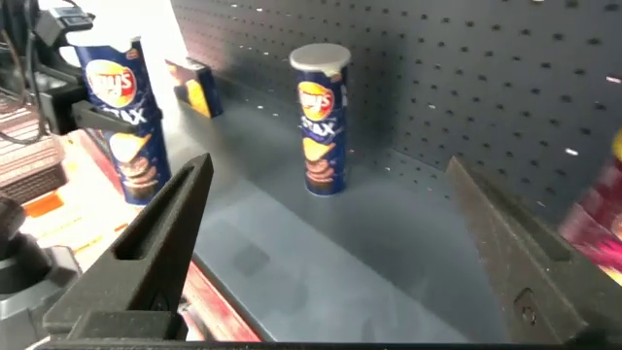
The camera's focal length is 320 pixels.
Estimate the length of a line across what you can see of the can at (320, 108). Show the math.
Physical size ~ 20.6 cm
Edge pixels: (320, 44), (320, 195)
Size in the image = 195 - 44 = 151 px
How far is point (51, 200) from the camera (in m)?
0.787
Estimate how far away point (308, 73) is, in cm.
34.1
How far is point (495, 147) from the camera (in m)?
0.356
